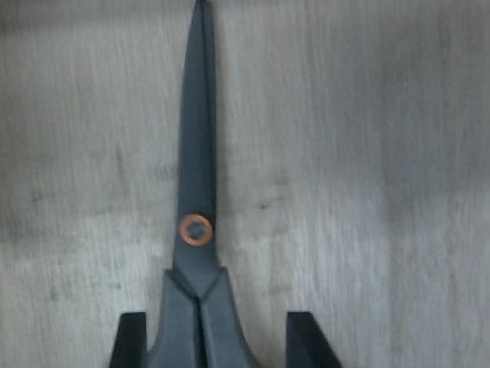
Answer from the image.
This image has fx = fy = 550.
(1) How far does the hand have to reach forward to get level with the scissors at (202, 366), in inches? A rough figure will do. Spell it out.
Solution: One inch
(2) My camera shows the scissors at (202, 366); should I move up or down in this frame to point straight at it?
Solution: Down
